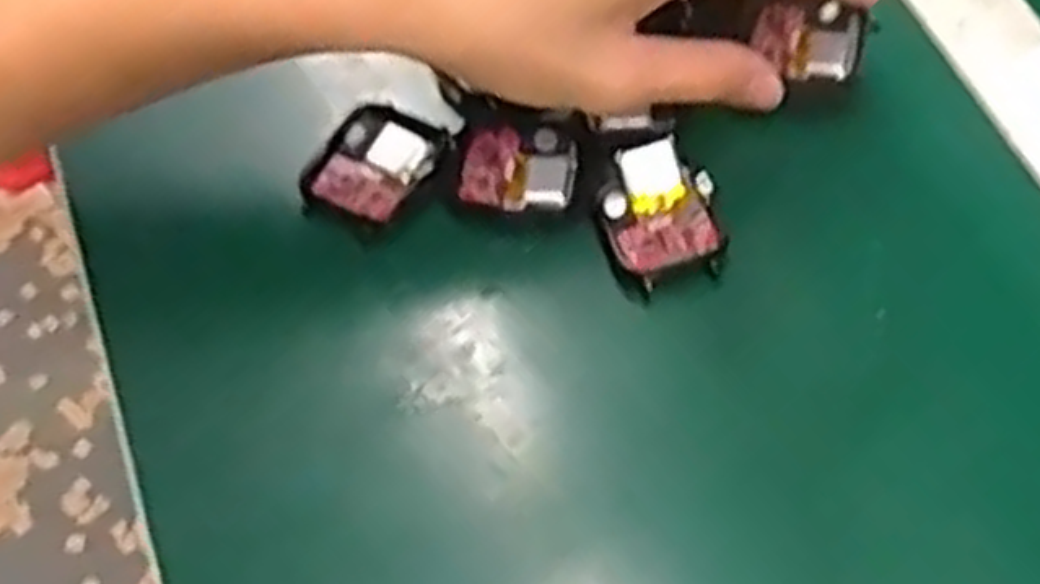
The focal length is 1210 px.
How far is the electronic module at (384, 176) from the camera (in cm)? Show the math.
Opposite edges: (402, 111), (345, 224)
True size: about 4.1 cm
Apparent size = sqrt((402 - 345)^2 + (224 - 111)^2) = 127 px
Distance from the camera = focal length * true size / apparent size = 1210 * 4.1 / 127 = 39.1 cm
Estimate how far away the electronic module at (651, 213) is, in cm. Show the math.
Opposite edges: (636, 139), (676, 280)
True size: about 4.7 cm
Apparent size = sqrt((676 - 636)^2 + (280 - 139)^2) = 147 px
Distance from the camera = focal length * true size / apparent size = 1210 * 4.7 / 147 = 38.7 cm
